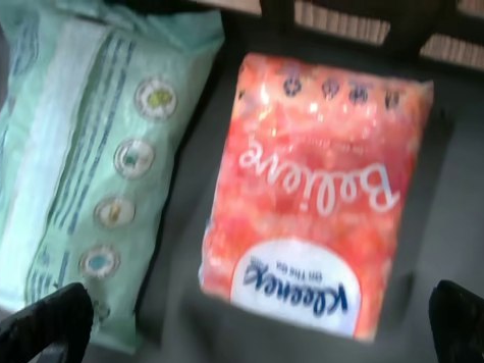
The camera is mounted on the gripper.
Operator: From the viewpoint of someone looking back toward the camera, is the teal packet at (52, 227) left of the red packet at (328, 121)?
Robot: No.
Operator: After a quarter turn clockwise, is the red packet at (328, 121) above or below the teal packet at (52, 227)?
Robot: Below.
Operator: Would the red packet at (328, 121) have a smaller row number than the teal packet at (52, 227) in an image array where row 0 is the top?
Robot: Yes.
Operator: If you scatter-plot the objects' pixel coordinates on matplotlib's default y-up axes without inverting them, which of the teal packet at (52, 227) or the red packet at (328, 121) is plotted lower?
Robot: The red packet.
